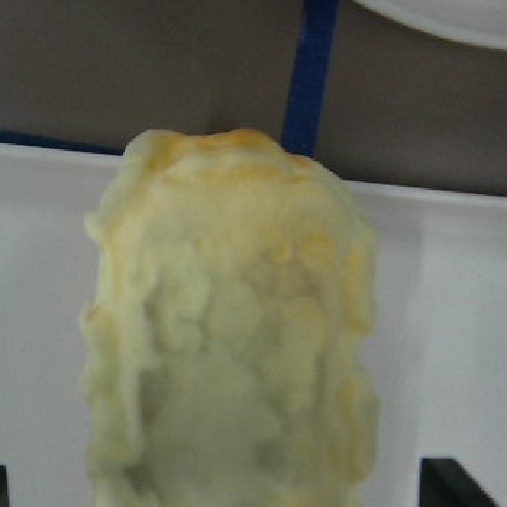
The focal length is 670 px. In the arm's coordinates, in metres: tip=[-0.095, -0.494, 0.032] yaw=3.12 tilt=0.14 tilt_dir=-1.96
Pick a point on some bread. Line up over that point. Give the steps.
Bread: at (223, 364)
Where the gripper would land: (209, 475)
Gap right in the picture ≈ 0.002 m
Gap up in the picture ≈ 0.029 m
Picture right, in the arm's axes = (cos(yaw), sin(yaw)) = (cos(3.12), sin(3.12)) = (-1.000, 0.022)
Picture up, in the arm's axes = (-sin(yaw), cos(yaw)) = (-0.022, -1.000)
Move = gap right × picture right + gap up × picture up = 0.002 × (-1.000, 0.022) + 0.029 × (-0.022, -1.000) = (-0.003, -0.029) m
New position = tip + move = (-0.095, -0.494) + (-0.003, -0.029) = (-0.098, -0.523) m
Length of the move = √((-0.003)² + (-0.029)²) = 0.029 m
Already lined up (within 0.02 m)? 0.029 ≥ 0.02, so no
